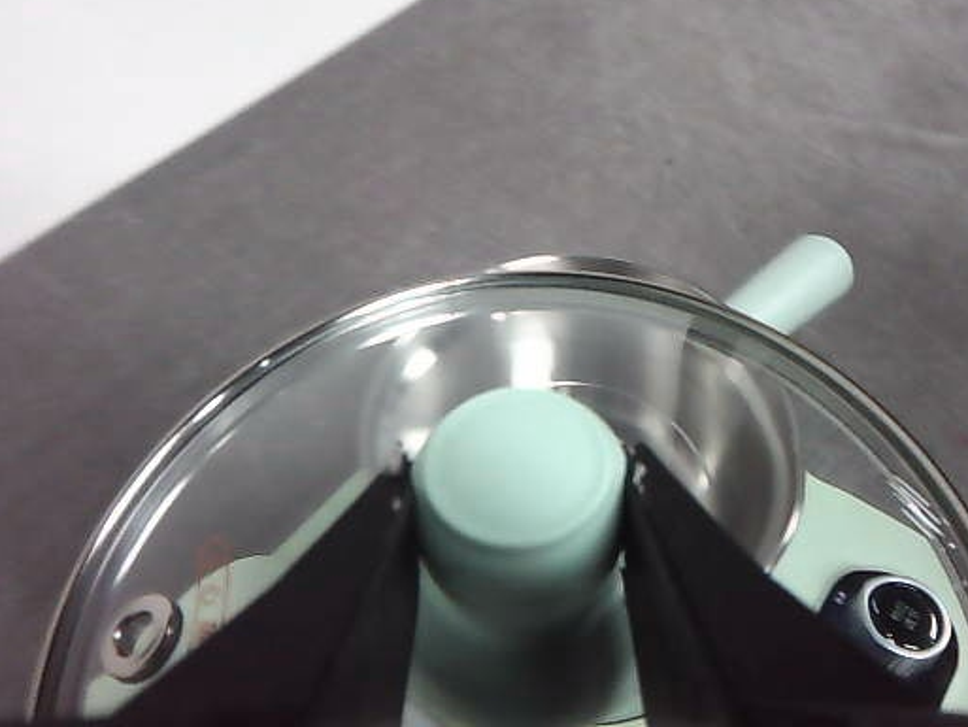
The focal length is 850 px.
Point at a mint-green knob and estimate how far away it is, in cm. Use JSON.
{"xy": [519, 471], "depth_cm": 11.5}
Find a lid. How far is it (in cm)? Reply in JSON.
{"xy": [306, 425], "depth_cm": 18.2}
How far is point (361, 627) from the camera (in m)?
0.09
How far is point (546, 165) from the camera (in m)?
0.60
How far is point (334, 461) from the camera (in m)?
0.18
